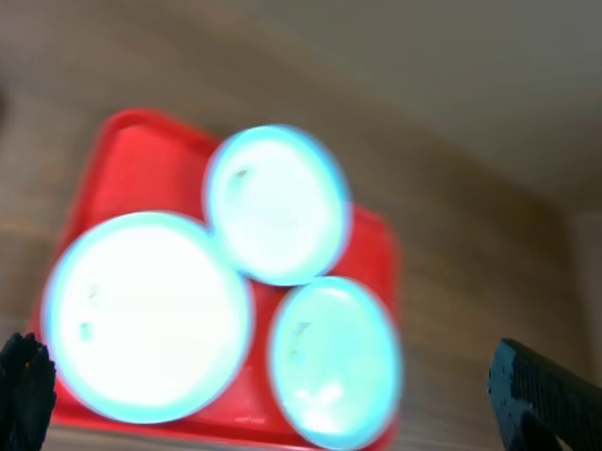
(1) In a left-to-right mirrored copy of this picture, which half holds the part of the tray at pixel <129, 140>: right or left?
Solution: Right
(2) After spinning the image half a turn, is the tray at pixel <129, 140> on the right-hand side?
Solution: Yes
